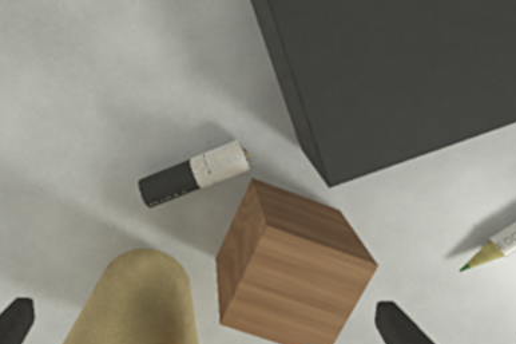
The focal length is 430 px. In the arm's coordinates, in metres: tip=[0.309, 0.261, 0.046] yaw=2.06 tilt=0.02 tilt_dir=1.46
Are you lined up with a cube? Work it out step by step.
Cube: pixel (290, 269)
Going straight down, the gripper lands at: (202, 191)
Gap right in the image ≈ 0.033 m
Gap up in the image ≈ -0.012 m
Image right, in the arm's axes = (cos(yaw), sin(yaw)) = (cos(2.06), sin(2.06)) = (-0.470, 0.883)
Image up, in the arm's axes = (-sin(yaw), cos(yaw)) = (-0.883, -0.470)
Move = gap right × image right + gap up × image up = 0.033 × (-0.470, 0.883) + (-0.012) × (-0.883, -0.470) = (-0.005, 0.035) m
Goal = tip + move = (0.309, 0.261) + (-0.005, 0.035) = (0.304, 0.296) m
Length of the move = √((-0.005)² + 0.035²) = 0.035 m
Lined up (within 0.02 m)? 0.035 ≥ 0.02, so no
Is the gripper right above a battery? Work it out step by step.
Battery: pixel (194, 174)
Going straight down, the gripper lands at: (202, 191)
Gap right in the image ≈ -0.004 m
Gap up in the image ≈ 0.014 m
Image right, in the arm's axes = (cos(yaw), sin(yaw)) = (cos(2.06), sin(2.06)) = (-0.470, 0.883)
Image up, in the arm's axes = (-sin(yaw), cos(yaw)) = (-0.883, -0.470)
Move = gap right × image right + gap up × image up = -0.004 × (-0.470, 0.883) + 0.014 × (-0.883, -0.470) = (-0.010, -0.010) m
Goal = tip + move = (0.309, 0.261) + (-0.010, -0.010) = (0.299, 0.251) m
Length of the move = √((-0.010)² + (-0.010)²) = 0.014 m
Lined up (within 0.02 m)? 0.014 < 0.02, so yes
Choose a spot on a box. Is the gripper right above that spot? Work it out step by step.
Box: pixel (404, 42)
Going straight down, the gripper lands at: (202, 191)
Gap right in the image ≈ 0.067 m
Gap up in the image ≈ 0.074 m
Image right, in the arm's axes = (cos(yaw), sin(yaw)) = (cos(2.06), sin(2.06)) = (-0.470, 0.883)
Image up, in the arm's axes = (-sin(yaw), cos(yaw)) = (-0.883, -0.470)
Move = gap right × image right + gap up × image up = 0.067 × (-0.470, 0.883) + 0.074 × (-0.883, -0.470) = (-0.097, 0.024) m
Goal = tip + move = (0.309, 0.261) + (-0.097, 0.024) = (0.212, 0.285) m
Length of the move = √((-0.097)² + 0.024²) = 0.100 m
Lined up (within 0.02 m)? 0.100 ≥ 0.02, so no
